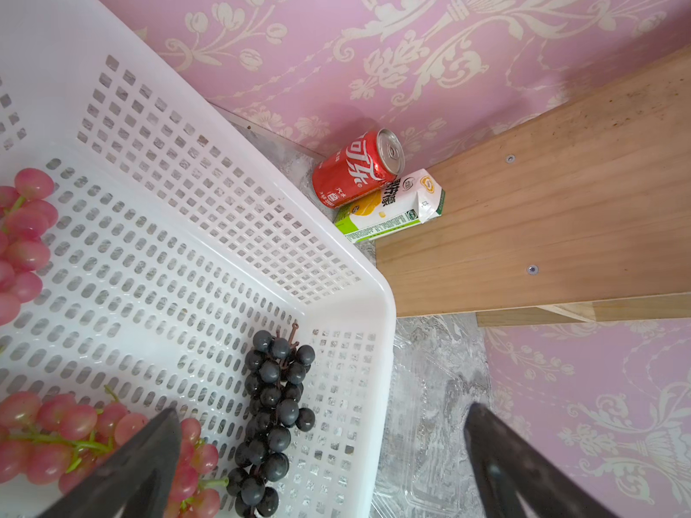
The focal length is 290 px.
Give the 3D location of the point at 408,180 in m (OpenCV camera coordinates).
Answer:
(0.076, -0.090, 0.361)

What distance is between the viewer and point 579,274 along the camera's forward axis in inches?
11.94

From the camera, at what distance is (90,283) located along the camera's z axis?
0.20 meters

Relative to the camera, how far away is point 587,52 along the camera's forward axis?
32.9cm

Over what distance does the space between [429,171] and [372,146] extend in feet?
0.46

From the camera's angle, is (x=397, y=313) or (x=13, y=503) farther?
(x=397, y=313)

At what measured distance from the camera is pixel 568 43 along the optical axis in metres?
0.32

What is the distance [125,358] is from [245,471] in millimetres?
132

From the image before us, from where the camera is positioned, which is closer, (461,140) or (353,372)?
(353,372)

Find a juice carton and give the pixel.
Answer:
(393,208)

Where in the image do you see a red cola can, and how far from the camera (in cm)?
[356,170], 34.8 cm

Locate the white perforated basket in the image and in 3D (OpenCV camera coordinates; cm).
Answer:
(164, 202), at (-15.8, -4.6, 24.2)

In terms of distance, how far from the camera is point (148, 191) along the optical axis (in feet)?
0.77

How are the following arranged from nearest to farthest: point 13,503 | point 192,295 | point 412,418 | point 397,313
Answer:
point 13,503
point 192,295
point 397,313
point 412,418

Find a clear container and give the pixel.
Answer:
[429, 426]

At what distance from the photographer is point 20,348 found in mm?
170

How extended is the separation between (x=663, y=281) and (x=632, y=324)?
1.625ft

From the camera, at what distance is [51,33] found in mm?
147

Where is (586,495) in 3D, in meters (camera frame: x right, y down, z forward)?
(0.050, 0.046, 0.065)

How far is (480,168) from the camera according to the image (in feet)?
1.27

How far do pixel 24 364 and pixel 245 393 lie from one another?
0.529 feet
